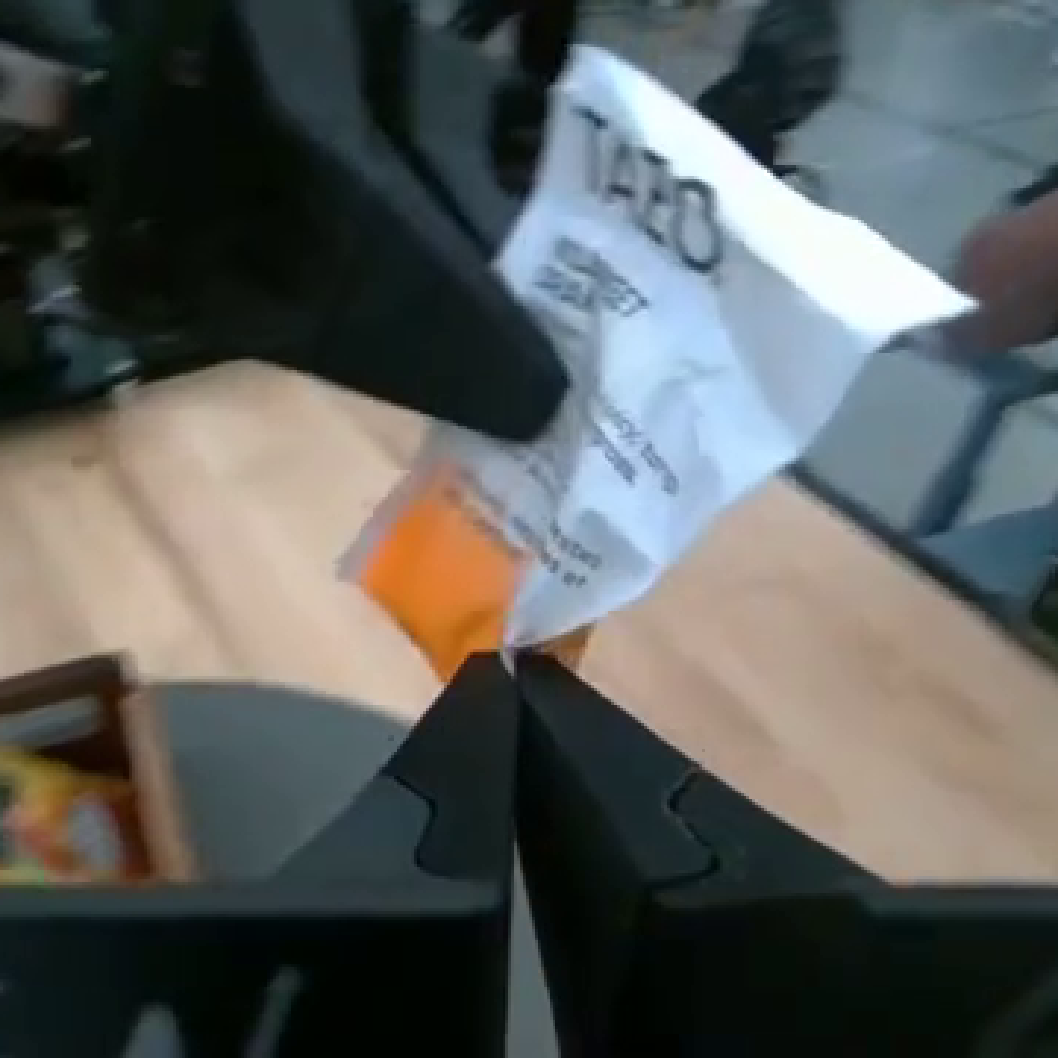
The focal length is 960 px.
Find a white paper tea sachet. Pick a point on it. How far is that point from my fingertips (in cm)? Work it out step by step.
Where the fingertips would meet: pixel (516, 703), depth ~ 11.0 cm
White paper tea sachet: pixel (718, 295), depth ~ 10.8 cm
Forward = object depth - fingertip depth = 10.8 - 11.0 = -0.2 cm
Right of the fingertips ~ 2.3 cm
Down from the fingertips ~ -4.6 cm
Distance = sqrt(forward**2 + right**2 + down**2) = sqrt((-0.2)**2 + 2.3**2 + (-4.6)**2) = 5.1 cm
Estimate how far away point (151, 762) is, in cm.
31.4
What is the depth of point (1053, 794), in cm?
39.2
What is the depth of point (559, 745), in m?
0.080
